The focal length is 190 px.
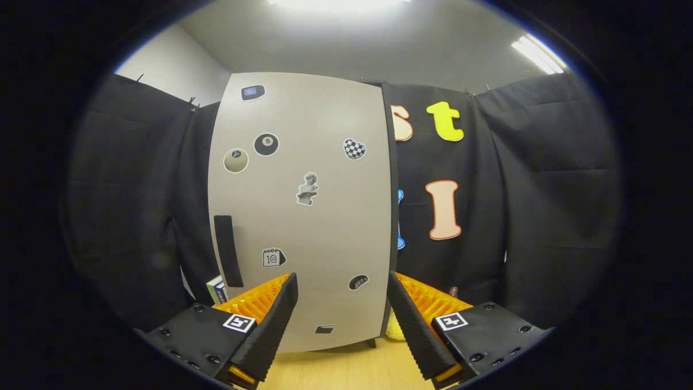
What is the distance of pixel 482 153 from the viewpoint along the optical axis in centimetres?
71.5

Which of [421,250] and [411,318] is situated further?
[421,250]

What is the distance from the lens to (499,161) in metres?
0.696

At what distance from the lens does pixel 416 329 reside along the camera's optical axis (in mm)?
70

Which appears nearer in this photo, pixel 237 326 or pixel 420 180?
pixel 237 326

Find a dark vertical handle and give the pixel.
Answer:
(227, 250)

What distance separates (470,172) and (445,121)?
0.998 ft

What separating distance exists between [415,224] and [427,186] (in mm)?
198

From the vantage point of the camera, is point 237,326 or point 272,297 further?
point 272,297

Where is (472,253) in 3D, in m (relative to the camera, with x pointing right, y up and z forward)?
(0.615, -0.317, 0.728)

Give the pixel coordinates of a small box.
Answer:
[217, 288]

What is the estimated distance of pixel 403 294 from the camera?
10.6cm

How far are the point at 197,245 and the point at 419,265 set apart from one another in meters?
1.021

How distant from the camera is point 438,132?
0.766 m

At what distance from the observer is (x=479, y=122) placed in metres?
0.715

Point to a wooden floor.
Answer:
[341,373]

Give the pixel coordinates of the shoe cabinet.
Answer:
(303,211)

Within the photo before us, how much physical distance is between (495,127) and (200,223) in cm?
149.5

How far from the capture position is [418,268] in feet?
2.543

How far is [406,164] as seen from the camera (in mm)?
797

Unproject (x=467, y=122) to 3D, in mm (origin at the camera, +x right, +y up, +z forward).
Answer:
(605, 424, 740)
